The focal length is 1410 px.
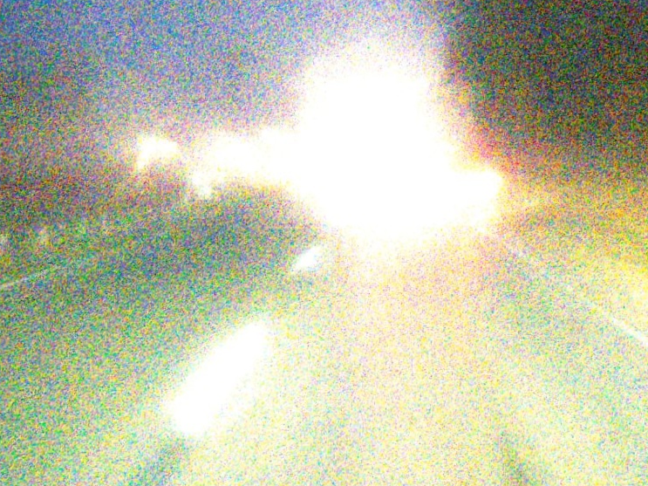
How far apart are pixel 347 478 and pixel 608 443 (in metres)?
1.63

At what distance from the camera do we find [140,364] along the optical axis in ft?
34.8

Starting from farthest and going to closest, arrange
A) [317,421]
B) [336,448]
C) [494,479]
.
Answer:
[317,421] → [336,448] → [494,479]

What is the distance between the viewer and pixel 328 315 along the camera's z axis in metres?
14.5

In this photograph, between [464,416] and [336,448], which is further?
[464,416]

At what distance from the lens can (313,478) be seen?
7071 millimetres

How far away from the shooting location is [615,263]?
57.6 feet

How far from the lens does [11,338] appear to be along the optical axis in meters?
12.6

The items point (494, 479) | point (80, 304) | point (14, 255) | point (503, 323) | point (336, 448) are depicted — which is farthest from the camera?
point (14, 255)

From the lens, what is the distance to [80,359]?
11374 millimetres

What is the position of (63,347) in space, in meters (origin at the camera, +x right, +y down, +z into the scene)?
(-2.11, 0.80, 11.72)

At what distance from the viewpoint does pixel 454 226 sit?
96.4ft

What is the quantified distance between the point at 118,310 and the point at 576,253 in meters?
8.42

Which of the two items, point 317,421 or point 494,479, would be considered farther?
point 317,421

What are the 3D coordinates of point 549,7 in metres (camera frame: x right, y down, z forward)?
(7.64, -7.56, 46.88)

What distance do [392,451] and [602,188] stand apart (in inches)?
1044

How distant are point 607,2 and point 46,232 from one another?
2532 cm

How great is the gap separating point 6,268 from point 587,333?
381 inches

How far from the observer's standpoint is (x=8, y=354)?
36.7 feet

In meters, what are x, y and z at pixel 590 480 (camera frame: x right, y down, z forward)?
(1.32, 1.12, 6.97)

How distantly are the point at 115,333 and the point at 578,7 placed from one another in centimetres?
3497

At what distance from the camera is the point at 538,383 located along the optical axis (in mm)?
9826

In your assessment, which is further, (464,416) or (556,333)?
(556,333)
